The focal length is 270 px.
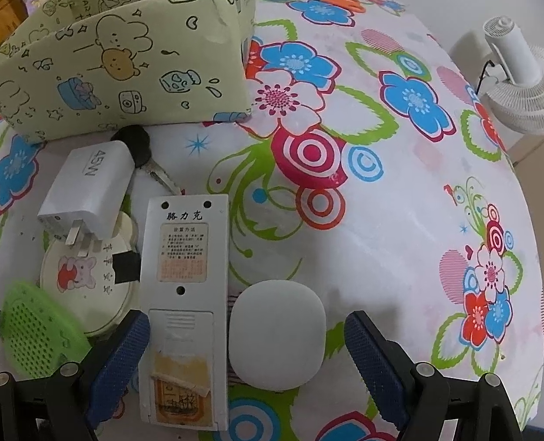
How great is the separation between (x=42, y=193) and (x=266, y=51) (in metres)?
0.226

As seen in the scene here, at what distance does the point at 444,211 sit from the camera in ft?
0.541

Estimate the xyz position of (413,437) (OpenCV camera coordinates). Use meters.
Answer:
(0.036, 0.050, 0.041)

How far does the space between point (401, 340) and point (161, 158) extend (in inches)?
7.42

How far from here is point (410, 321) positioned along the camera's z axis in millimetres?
138

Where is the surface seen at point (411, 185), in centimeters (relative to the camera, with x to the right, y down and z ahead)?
(9.8, -2.6, 16.9)

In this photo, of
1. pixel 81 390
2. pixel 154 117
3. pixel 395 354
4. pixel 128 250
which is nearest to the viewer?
pixel 81 390

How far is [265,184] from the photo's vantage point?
161 millimetres

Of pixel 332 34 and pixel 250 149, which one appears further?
pixel 332 34

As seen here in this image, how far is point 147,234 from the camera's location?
0.126 m

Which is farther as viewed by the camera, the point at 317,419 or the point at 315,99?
the point at 315,99

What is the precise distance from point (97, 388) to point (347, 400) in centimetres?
12.6

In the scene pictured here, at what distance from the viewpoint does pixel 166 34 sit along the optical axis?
9.9cm

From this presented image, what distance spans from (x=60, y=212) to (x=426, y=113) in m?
0.281

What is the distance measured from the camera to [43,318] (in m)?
0.103

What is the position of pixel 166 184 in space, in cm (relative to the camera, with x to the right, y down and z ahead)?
(-6.5, -2.3, 15.7)

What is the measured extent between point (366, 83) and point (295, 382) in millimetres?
230

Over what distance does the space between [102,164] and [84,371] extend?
0.111 metres

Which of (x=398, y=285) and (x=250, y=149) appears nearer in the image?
(x=398, y=285)

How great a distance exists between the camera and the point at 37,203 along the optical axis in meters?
0.147

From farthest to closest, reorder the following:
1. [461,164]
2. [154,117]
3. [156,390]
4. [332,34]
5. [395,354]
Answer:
[332,34] → [461,164] → [154,117] → [156,390] → [395,354]

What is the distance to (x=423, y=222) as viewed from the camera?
6.31 inches

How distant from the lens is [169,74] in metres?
0.125
